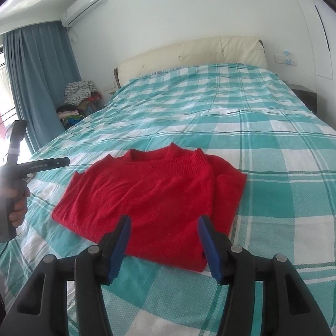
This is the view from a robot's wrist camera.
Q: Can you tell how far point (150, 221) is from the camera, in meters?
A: Roughly 0.240 meters from the viewpoint.
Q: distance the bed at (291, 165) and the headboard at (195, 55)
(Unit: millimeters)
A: That's roughly 1485 millimeters.
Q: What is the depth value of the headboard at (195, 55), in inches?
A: That's 49.4 inches.
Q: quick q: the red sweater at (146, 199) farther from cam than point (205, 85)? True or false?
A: False
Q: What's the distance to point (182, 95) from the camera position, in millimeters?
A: Maybe 1060 millimeters.
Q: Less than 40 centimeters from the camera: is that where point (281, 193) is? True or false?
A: True
